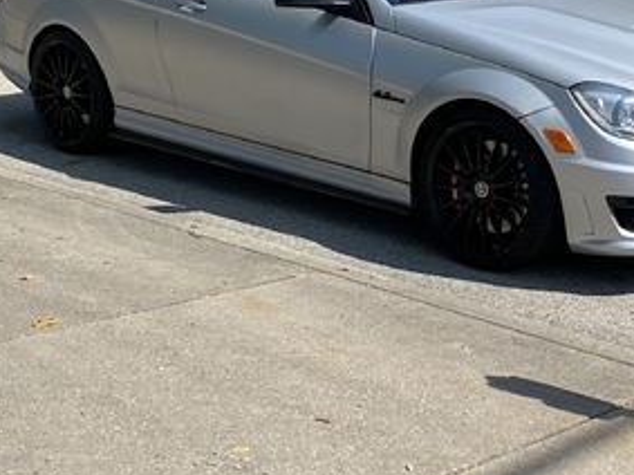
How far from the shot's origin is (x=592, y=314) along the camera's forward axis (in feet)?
19.7

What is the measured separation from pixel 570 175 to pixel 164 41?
2670mm

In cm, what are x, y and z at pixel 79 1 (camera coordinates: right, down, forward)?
(-130, -130, 838)

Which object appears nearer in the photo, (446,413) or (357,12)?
(446,413)

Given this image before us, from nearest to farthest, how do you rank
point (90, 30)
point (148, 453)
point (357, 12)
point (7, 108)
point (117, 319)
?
point (148, 453) → point (117, 319) → point (357, 12) → point (90, 30) → point (7, 108)

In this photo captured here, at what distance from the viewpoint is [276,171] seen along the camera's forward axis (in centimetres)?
740

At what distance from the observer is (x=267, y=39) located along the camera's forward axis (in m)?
7.29

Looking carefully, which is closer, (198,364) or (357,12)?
(198,364)

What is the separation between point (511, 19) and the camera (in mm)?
6744

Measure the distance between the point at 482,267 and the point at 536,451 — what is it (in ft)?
6.57

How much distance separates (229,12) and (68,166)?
1666mm

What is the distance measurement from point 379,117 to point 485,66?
0.63 m

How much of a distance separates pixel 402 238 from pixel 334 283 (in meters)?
0.88

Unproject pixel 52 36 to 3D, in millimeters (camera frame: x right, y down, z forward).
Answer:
(-1492, -1136, 8655)

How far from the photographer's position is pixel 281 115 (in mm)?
7288

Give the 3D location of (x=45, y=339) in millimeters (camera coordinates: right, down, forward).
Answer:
(-996, 376, 5637)

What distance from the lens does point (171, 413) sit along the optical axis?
4922 millimetres

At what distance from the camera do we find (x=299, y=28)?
282 inches

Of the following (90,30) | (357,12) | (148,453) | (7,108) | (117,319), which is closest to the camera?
(148,453)

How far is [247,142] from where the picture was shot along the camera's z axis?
7.52 m

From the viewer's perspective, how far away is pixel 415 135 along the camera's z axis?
668 centimetres

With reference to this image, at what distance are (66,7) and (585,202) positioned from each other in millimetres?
3636

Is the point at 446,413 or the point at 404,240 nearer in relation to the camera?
the point at 446,413
